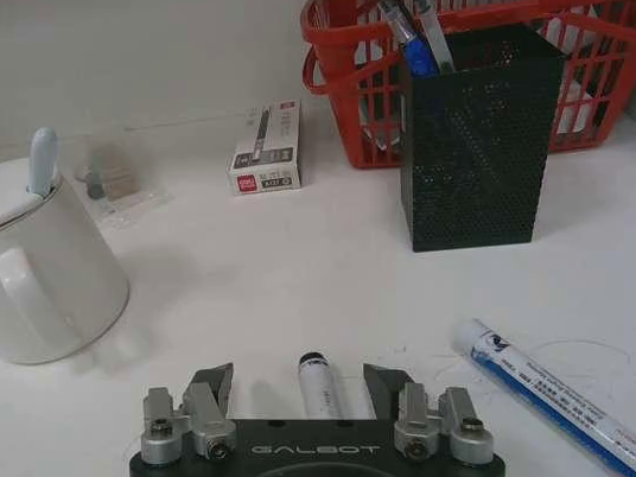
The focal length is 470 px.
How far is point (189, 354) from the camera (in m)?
0.265
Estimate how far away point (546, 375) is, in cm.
19.8
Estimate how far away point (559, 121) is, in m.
0.334
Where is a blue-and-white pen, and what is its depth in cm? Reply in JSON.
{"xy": [561, 402], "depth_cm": 18.7}
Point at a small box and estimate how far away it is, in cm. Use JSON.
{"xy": [267, 163], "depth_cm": 37.9}
